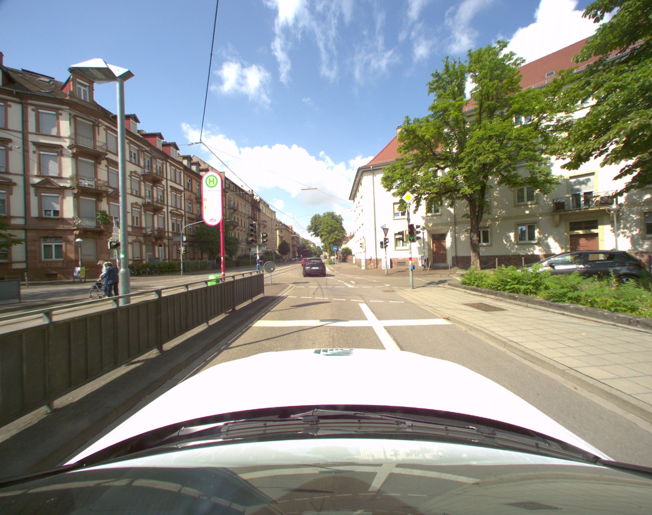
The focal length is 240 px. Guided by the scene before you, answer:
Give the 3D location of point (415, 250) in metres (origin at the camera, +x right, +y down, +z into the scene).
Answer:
(8.17, -0.54, 23.32)

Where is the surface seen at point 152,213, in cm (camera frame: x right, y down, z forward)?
(-2247, -532, 3084)

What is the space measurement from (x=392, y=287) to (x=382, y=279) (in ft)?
12.8

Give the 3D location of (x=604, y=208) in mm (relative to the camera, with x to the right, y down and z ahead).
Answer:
(17529, -3031, 15586)

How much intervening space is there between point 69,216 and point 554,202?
131ft

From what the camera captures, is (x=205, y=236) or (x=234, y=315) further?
(x=205, y=236)

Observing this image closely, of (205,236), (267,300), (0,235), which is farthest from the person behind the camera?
(205,236)

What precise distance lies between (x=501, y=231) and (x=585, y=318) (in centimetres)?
1743

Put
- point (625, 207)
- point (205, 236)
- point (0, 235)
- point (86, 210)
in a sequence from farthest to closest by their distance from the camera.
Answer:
1. point (205, 236)
2. point (86, 210)
3. point (0, 235)
4. point (625, 207)

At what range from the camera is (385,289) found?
11778 mm

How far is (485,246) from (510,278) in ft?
47.8

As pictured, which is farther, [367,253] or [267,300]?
[367,253]

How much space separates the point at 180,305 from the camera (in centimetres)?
426

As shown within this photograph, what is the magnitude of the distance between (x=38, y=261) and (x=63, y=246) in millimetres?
1998

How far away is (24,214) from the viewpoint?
68.4 feet

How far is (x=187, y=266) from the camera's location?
102 feet

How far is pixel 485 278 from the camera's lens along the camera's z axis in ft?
30.4

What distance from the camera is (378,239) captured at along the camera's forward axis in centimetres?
2467

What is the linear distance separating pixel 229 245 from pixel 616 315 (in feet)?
134

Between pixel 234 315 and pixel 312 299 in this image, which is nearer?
pixel 234 315

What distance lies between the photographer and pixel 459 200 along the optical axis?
70.6 feet

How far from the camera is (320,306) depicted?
7.69 metres

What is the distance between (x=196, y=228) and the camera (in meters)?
38.3
